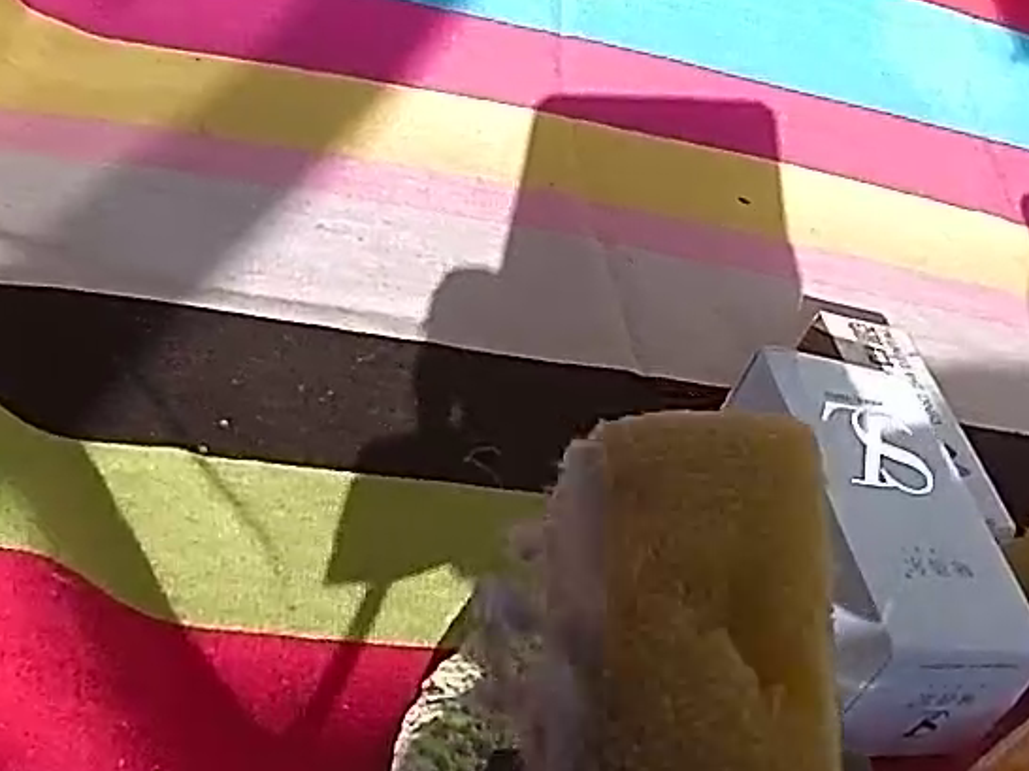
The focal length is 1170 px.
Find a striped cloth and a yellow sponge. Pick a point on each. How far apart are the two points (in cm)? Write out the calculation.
Striped cloth: at (19, 112), depth ≈ 26.8 cm
Yellow sponge: at (679, 724), depth ≈ 10.1 cm
Difference in the image plane ≈ 21.7 cm
Depth difference = 26.8 − 10.1 = 16.7 cm
Distance = √(difference in the image plane² + depth difference²) = √(21.7² + 16.7²) = 27.4 cm
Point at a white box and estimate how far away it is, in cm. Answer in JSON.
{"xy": [941, 639], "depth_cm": 20.4}
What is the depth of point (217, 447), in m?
0.218
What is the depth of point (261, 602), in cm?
19.8
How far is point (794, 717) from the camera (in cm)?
10.2
